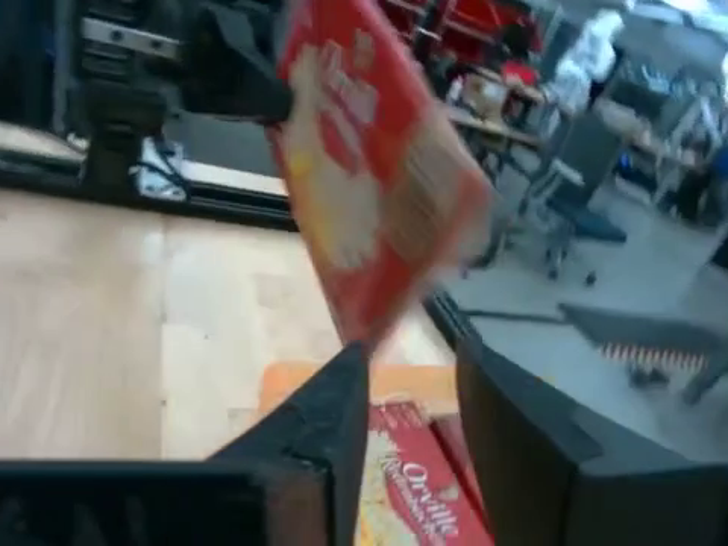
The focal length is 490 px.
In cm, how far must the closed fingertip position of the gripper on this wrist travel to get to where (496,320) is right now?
245.4

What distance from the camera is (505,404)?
76 mm

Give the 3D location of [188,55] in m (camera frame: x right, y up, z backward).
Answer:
(-0.097, 0.120, -0.270)

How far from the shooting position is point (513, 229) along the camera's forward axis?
11.788 ft

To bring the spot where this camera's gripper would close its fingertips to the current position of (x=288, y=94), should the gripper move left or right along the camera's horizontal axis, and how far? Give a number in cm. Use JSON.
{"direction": "left", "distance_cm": 4.8}

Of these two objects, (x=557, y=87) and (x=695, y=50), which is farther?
(x=695, y=50)

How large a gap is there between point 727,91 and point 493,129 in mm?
2890

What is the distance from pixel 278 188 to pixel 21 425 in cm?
49.4

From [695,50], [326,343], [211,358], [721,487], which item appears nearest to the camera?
[721,487]

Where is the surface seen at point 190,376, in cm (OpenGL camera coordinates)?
(-13.7, -8.2, -38.4)

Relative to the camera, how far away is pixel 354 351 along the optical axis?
9.9 cm

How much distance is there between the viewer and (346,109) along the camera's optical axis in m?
0.21

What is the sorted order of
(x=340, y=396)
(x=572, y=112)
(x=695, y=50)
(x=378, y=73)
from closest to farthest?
(x=340, y=396) → (x=378, y=73) → (x=572, y=112) → (x=695, y=50)

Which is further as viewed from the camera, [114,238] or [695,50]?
[695,50]

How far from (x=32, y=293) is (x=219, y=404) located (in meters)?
0.19

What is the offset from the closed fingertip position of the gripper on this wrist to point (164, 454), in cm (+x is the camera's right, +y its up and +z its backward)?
(-14.2, -10.1, -21.2)

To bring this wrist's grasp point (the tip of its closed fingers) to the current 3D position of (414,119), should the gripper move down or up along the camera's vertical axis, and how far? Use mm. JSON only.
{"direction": "up", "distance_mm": 75}

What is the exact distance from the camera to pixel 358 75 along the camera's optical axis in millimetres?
204

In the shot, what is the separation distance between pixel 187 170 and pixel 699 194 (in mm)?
5596

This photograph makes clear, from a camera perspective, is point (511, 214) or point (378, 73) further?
point (511, 214)

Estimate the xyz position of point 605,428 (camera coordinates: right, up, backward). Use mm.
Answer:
(32, -21, -65)

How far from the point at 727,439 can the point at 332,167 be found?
2.74m

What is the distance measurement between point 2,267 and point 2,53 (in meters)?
2.32

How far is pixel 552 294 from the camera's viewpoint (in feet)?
9.86

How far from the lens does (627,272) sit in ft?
12.71

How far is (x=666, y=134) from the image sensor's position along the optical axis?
4.91m

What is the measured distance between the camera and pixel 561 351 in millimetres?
2411
